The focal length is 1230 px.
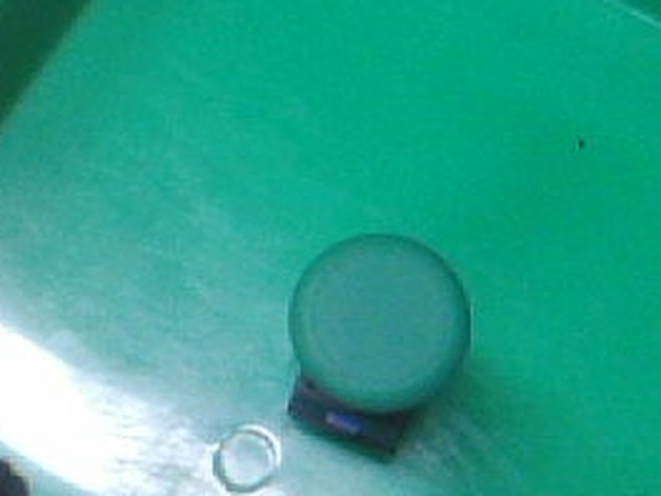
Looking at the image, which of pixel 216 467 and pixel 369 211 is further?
pixel 369 211

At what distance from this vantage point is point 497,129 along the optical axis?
1.141 feet

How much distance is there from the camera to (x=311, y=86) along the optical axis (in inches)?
13.72

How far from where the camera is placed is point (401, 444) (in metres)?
0.322

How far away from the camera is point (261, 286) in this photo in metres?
0.332

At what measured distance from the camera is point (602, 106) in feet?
1.150

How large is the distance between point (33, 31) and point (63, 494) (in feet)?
0.407

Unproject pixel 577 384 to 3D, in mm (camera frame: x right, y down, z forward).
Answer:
(65, 36, 328)

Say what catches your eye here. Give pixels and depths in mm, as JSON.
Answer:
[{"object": "green button", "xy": [379, 336], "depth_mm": 254}]

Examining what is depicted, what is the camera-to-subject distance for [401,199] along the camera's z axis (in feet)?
1.118

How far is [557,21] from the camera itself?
0.357 meters

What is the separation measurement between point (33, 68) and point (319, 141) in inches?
3.23

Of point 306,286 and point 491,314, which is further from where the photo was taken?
point 491,314

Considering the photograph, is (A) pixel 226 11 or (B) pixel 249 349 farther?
(A) pixel 226 11

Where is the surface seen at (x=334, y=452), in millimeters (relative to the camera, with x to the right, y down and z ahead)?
(1, 52, 321)

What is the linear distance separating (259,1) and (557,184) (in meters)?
0.101

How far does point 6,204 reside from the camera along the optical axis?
1.096ft

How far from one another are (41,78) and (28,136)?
0.057 feet
